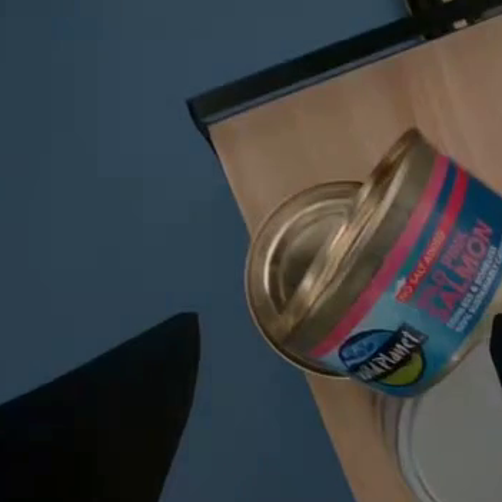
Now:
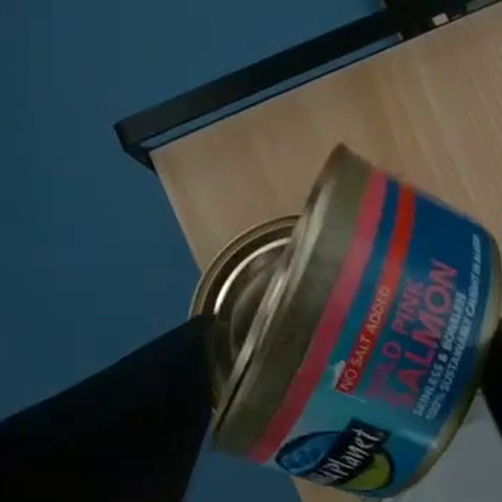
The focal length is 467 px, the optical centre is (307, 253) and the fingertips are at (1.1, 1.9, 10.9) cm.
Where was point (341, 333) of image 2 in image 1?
[406, 259]
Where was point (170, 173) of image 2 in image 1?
[225, 145]
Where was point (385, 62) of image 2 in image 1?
[413, 58]
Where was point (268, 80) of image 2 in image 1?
[314, 69]
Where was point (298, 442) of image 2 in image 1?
[360, 336]
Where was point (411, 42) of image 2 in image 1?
[434, 42]
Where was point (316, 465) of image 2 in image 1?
[368, 358]
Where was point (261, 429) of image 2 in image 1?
[333, 324]
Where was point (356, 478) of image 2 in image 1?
[395, 372]
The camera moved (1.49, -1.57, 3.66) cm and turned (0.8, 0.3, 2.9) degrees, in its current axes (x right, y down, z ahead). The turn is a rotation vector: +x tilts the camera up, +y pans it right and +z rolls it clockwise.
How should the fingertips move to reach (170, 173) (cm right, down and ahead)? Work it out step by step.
Same point in image 1: (225, 145)
Lens distortion: small
With the camera's turn undone = (225, 145) rotated by (-0.8, -0.3, -2.9) degrees = (218, 156)
Parallax in x = 218 − 170 = 48 px
Pixels from centre = 218 − 307 = -89 px
Depth = (focal length × move right − pixels from centre × move ahead) / parallax = (467 × 1.49 − (-89) × 3.66) / 48 = (695.83 − (-325.74)) / 48 = 1021.57 / 48 = 21.3 cm
Right of the camera = (x − centre x) × depth / focal length = (170 − 307) × 21.3 / 467 = -6.2 cm
Down from the camera = (y − centre y) × depth / focal length = (173 − 253) × 21.3 / 467 = -3.6 cm
From the fingertips = (right, down, depth) − fingertips = (-6.2, -3.6, 21.3) − (1.1, 1.9, 10.9) = (-7.3, -5.5, 10.4) cm
Between the fingers? no
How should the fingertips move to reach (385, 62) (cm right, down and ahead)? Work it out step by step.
Same point in image 1: (413, 58)
Lens distortion: small, but the parallax is too slight for a reliable depth
Estimated depth ≈ 21.7 cm
Right of the camera = (x − centre x) × depth / focal length = (385 − 307) × 21.7 / 467 = 3.6 cm
Down from the camera = (y − centre y) × depth / focal length = (62 − 253) × 21.7 / 467 = -8.9 cm
From the fingertips = (right, down, depth) − fingertips = (3.6, -8.9, 21.7) − (1.1, 1.9, 10.9) = (2.5, -10.8, 10.8) cm
Between the fingers? no
